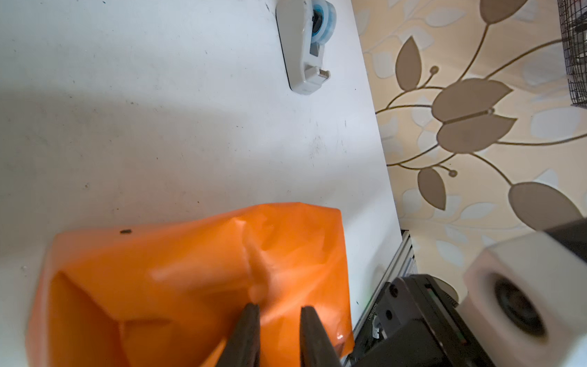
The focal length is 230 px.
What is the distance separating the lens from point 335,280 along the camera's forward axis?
0.453 feet

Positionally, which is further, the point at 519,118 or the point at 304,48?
the point at 519,118

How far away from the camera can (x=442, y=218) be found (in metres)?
0.63

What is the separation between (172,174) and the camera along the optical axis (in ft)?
0.65

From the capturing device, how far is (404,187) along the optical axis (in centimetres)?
66.3

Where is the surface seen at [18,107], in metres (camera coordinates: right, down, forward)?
(-0.168, -0.044, 0.132)

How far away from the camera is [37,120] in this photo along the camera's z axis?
0.14 meters

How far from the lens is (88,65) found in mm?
161

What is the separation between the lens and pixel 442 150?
589mm

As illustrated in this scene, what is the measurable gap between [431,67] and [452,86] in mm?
63

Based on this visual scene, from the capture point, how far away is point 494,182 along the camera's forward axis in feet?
1.80

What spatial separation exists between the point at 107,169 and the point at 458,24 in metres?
0.67

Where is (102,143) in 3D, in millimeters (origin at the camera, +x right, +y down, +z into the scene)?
(-140, -27, 161)

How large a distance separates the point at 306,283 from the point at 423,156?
1.979 ft

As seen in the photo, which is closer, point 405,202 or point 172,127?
point 172,127

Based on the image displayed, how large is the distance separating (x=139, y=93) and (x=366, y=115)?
46.9 cm

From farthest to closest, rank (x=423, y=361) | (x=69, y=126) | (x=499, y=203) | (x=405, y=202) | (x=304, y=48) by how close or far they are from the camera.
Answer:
(x=405, y=202)
(x=499, y=203)
(x=304, y=48)
(x=69, y=126)
(x=423, y=361)

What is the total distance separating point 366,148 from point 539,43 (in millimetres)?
343

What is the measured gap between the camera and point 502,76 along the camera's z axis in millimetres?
496

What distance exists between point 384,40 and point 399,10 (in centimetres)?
6.1

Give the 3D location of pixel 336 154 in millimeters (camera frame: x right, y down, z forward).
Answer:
(76, -48, 420)

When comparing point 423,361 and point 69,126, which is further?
point 69,126

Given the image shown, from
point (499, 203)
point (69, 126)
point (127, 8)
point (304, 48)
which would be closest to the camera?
point (69, 126)
